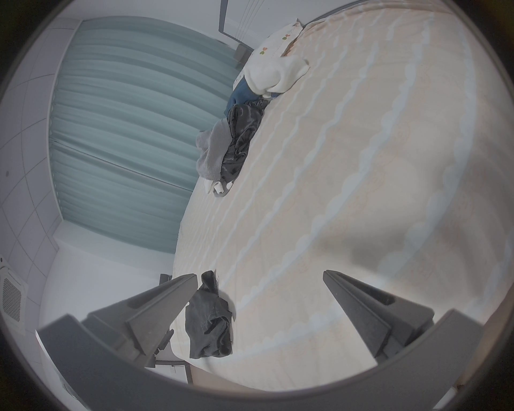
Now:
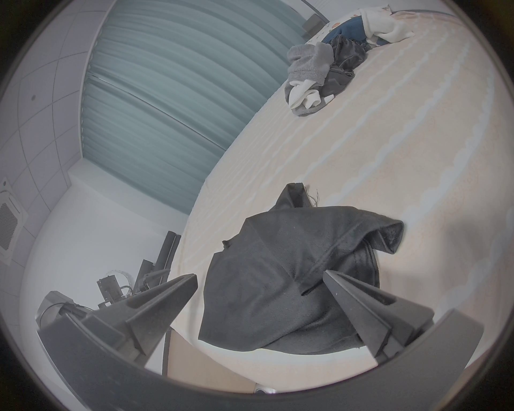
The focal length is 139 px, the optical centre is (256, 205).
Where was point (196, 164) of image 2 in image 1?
[169, 208]
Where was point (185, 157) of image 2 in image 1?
[157, 204]
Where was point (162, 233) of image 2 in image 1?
[155, 277]
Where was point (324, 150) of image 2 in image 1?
[221, 244]
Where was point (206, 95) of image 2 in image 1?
[161, 146]
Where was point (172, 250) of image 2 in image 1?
hidden
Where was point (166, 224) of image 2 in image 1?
[155, 268]
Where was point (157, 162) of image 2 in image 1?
[133, 214]
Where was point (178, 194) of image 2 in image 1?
[160, 238]
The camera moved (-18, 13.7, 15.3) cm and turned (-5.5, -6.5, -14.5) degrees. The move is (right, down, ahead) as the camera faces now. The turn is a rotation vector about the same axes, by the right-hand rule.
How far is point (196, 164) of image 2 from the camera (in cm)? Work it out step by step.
Same point in image 1: (169, 208)
Lens distortion: too large to triangulate
Depth by eye ≈ 179.6 cm
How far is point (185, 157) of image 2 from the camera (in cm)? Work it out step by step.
Same point in image 1: (157, 204)
Lens distortion: too large to triangulate
Depth by eye ≈ 170.4 cm
